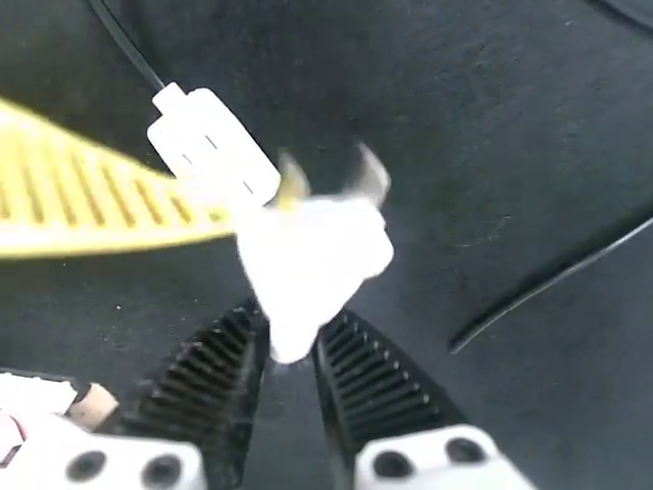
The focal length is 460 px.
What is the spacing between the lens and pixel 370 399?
0.299 feet

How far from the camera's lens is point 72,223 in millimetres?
73

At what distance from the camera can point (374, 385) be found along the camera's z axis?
0.311 ft

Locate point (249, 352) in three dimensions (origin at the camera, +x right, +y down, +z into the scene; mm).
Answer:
(-16, 26, 105)

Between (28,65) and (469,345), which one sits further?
(469,345)

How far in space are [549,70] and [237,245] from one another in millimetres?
151

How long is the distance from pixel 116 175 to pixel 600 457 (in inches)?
12.54

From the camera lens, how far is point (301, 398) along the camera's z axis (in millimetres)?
253

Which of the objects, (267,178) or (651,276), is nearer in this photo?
(267,178)

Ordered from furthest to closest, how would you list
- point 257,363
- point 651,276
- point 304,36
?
point 651,276 → point 304,36 → point 257,363

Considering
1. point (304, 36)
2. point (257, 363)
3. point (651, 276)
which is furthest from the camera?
point (651, 276)

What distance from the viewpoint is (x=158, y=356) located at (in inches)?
9.47

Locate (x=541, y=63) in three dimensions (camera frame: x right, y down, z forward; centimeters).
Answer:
(8.8, -6.9, 18.5)

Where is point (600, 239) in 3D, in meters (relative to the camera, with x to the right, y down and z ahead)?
(0.131, 0.000, 0.217)

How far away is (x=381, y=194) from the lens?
0.206 meters

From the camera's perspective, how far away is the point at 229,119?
0.614 ft

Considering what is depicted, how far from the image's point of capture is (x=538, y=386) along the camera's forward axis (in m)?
0.254

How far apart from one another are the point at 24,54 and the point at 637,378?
33.2 cm

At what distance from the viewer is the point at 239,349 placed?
0.345 feet

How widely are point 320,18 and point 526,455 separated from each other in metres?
0.264

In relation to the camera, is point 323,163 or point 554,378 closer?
point 323,163

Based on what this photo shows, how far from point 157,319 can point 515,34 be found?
0.203m

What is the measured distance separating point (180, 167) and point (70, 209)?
11.3 cm
